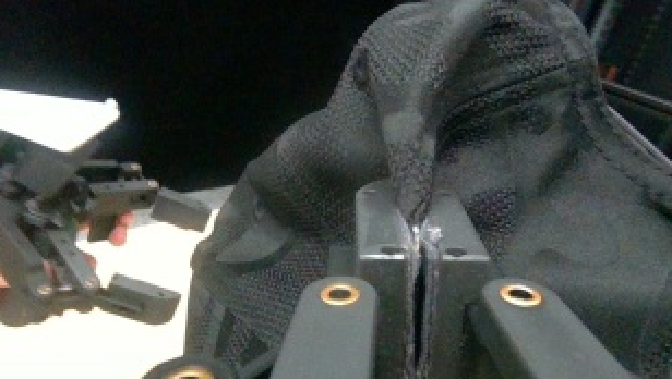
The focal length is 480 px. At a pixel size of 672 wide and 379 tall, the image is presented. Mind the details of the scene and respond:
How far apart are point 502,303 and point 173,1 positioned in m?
1.099

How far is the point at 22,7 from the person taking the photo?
0.883 meters

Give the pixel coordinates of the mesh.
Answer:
[505,157]

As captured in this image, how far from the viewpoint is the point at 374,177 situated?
0.140 m

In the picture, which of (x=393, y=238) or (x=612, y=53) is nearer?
(x=393, y=238)

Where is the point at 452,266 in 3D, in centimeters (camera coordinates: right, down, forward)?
(2.0, 1.3, 7.8)

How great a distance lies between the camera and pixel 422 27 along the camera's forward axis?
0.131 meters

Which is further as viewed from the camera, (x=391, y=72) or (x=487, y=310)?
(x=391, y=72)

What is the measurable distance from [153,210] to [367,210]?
0.976 ft

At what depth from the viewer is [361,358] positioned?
0.194 feet

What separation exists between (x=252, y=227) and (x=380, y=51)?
7.5 centimetres

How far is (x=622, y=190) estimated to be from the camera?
137 mm

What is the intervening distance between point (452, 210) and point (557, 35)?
8.3 cm

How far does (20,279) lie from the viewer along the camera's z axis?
25.8 cm

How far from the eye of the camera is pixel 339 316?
0.222 feet

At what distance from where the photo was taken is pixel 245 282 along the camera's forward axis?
6.15 inches

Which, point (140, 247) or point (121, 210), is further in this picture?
point (140, 247)

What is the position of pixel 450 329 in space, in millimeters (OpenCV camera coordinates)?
(20, 24, 80)
